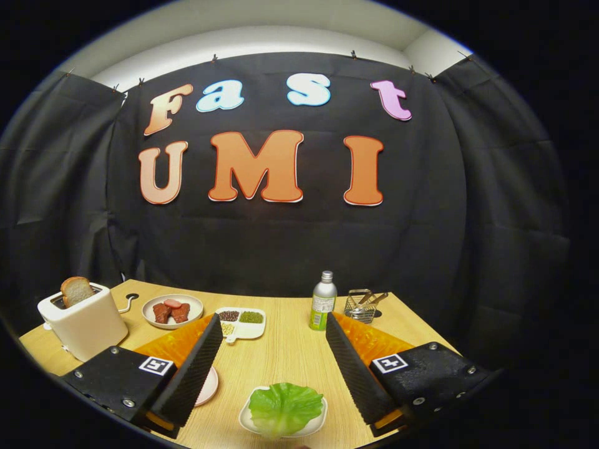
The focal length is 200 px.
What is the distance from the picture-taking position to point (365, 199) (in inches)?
29.98

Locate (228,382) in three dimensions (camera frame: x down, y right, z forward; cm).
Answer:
(35.5, -12.7, 26.4)

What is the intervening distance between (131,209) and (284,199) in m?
0.800

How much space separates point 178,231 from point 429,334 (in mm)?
1021

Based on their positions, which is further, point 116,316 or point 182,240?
point 182,240

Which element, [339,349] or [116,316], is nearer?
[339,349]

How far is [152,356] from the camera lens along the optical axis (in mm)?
59

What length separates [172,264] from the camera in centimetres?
81.1

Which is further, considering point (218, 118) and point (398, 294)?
point (398, 294)

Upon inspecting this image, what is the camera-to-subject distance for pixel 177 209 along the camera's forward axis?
77.2 cm

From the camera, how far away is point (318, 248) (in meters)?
0.780

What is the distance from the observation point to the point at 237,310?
56.0 cm

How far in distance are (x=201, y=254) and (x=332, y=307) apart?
60.4 cm

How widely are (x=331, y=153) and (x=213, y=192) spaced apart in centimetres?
49.1

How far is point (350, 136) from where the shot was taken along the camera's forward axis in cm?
73.2

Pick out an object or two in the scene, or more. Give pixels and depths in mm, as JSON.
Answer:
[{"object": "counter", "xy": [282, 358], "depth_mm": 362}]

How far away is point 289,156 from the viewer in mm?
737

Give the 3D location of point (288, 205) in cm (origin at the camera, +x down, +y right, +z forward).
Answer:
(-8.2, -4.0, 76.3)
